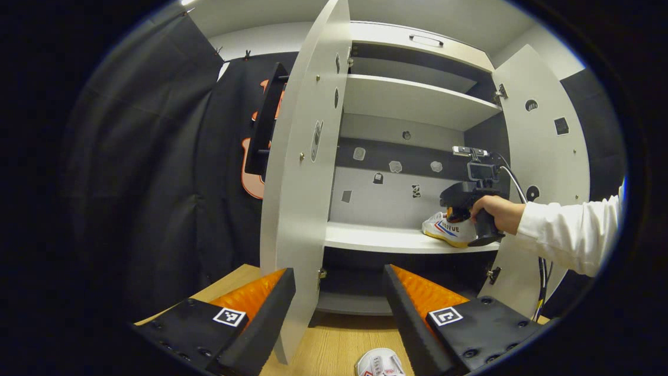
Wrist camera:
Query: Compute the norm of the vector from the surface at (448, 280) to the surface at (275, 210).
(1) 15.0 centimetres
(2) 38.2 centimetres
(3) 23.9 centimetres
(4) 61.0 centimetres
Result: (4) 61.0 centimetres
Query: Say how far the surface at (213, 161) is from the surface at (332, 288).
(1) 132.2 centimetres
(2) 78.6 centimetres
(3) 222.2 centimetres
(4) 46.8 centimetres
Result: (2) 78.6 centimetres
Query: What depth does the camera see the surface at (275, 210) at?
(1) 7.6 centimetres
(2) 13.6 centimetres
Result: (2) 13.6 centimetres
Query: Depth of the surface at (208, 192) from the viewer?
(1) 75.4 centimetres
(2) 39.3 centimetres
Result: (1) 75.4 centimetres
Query: how far away is the surface at (213, 161) from the camera in this shot
(1) 48.0 centimetres
(2) 75.8 centimetres
Result: (2) 75.8 centimetres
Query: Please give distance of the surface at (383, 211) from the surface at (239, 176).
(1) 63.5 centimetres
(2) 42.4 centimetres
Result: (1) 63.5 centimetres
